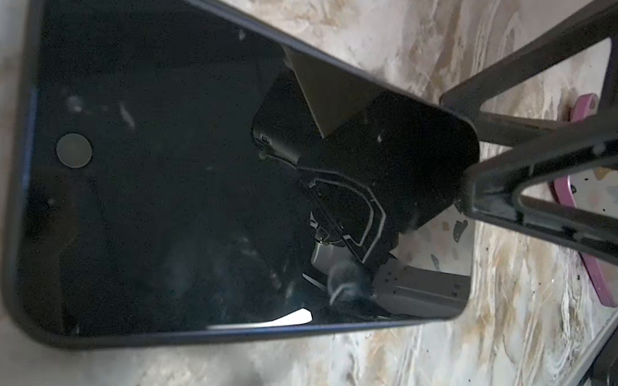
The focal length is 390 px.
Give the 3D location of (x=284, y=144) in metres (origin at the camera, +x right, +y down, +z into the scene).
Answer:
(-0.007, -0.012, 0.110)

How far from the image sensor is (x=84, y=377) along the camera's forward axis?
0.265ft

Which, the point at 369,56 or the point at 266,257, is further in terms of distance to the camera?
the point at 369,56

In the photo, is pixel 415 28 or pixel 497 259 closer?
pixel 415 28

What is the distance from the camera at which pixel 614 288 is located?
30.5 cm

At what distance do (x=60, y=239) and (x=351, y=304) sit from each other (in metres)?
0.083

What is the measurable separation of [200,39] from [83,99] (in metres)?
0.031

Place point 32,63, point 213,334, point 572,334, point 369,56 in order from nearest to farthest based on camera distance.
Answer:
point 32,63, point 213,334, point 369,56, point 572,334

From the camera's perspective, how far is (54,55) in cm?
7.7

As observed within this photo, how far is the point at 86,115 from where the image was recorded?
8.0cm

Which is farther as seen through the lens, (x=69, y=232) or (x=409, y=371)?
(x=409, y=371)

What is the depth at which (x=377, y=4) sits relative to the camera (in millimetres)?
150

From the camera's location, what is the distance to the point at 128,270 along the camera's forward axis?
8.4cm

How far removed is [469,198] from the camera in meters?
0.122

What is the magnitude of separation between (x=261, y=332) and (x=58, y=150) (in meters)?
0.065

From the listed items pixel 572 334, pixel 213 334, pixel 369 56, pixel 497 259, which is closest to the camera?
pixel 213 334

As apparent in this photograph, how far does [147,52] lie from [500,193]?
4.00 inches

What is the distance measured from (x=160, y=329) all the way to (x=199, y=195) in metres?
0.031

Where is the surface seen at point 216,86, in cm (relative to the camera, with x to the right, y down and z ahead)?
(-2.4, -2.4, 9.8)

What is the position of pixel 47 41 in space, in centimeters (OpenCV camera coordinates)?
(-5.3, -2.8, 7.7)

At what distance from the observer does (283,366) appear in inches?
4.57

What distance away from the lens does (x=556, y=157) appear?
112 mm

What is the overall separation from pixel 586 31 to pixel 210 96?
131 mm
